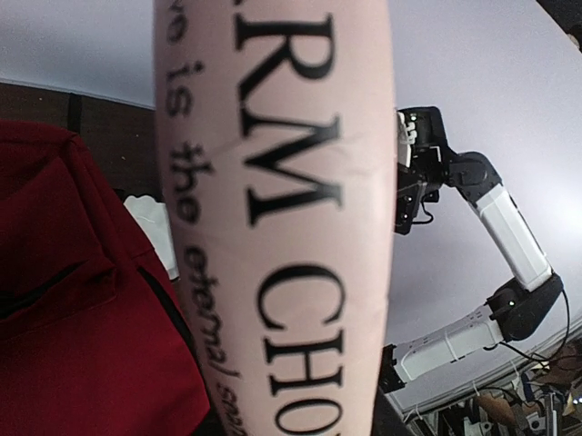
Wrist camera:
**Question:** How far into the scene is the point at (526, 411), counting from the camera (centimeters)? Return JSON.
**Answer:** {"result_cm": 56.6}

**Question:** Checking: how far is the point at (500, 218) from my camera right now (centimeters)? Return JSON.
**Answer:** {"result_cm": 37.2}

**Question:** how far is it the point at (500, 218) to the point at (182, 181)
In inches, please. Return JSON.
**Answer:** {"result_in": 17.6}

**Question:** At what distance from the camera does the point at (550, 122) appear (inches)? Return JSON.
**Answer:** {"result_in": 20.2}

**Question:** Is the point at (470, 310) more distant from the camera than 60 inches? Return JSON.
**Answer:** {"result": false}

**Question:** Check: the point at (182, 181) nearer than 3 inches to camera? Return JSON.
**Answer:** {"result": true}

